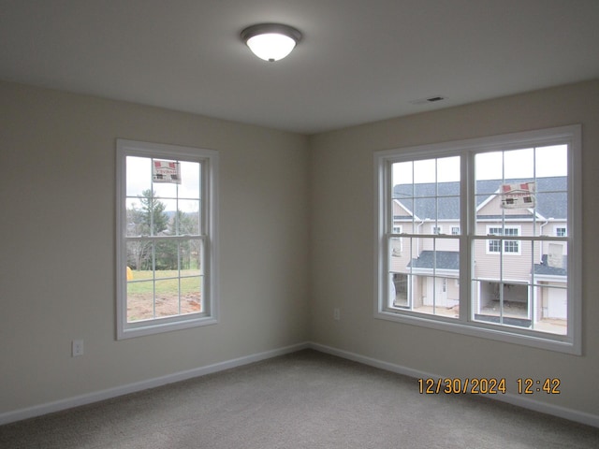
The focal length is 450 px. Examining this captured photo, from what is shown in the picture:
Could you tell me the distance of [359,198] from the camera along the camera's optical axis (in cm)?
486

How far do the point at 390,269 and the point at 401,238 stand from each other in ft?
1.19

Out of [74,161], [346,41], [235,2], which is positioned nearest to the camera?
[235,2]

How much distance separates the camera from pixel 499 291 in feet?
12.8

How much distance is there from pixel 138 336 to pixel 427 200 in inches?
118

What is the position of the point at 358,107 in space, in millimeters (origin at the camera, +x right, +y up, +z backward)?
(544, 1075, -4090)

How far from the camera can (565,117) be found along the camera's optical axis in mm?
3426

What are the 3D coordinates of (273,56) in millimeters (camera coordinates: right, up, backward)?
(-149, 972, -2586)

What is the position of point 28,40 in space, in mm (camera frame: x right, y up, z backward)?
(-1564, 1062, -2580)

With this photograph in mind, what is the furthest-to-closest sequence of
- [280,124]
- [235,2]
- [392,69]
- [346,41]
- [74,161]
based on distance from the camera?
[280,124], [74,161], [392,69], [346,41], [235,2]

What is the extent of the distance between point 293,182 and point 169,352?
7.56 ft

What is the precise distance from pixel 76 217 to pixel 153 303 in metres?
1.05

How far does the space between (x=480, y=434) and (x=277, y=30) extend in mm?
2988

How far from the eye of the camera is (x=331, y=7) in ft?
7.26

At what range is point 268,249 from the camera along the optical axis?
197 inches

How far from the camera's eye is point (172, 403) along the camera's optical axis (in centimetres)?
369

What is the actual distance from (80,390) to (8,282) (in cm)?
105

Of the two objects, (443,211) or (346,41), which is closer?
(346,41)

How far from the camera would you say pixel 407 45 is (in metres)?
2.67

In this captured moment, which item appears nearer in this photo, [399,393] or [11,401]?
[11,401]

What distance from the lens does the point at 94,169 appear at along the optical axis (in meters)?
3.75

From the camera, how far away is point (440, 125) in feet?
13.7

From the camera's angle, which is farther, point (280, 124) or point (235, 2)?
point (280, 124)
